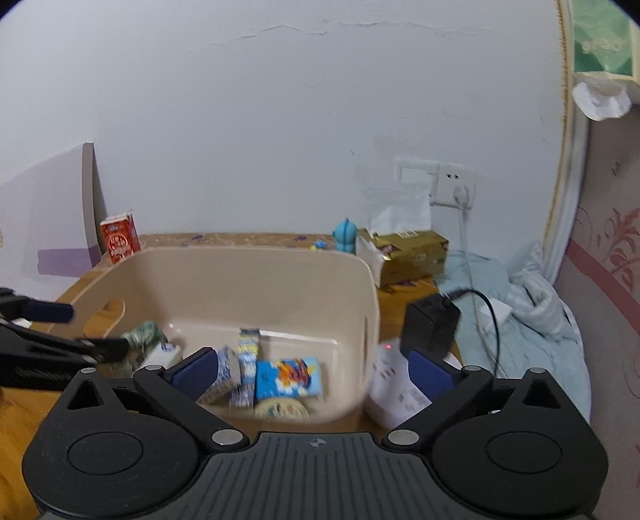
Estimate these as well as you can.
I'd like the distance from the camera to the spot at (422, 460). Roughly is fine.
5 cm.

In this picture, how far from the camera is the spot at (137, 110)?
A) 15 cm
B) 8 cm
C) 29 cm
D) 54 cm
D

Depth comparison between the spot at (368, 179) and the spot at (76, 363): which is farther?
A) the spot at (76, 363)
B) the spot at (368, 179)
B

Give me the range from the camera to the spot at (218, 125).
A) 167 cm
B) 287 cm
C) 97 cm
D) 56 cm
D

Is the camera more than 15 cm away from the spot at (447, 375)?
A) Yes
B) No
B

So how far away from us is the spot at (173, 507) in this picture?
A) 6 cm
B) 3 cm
B

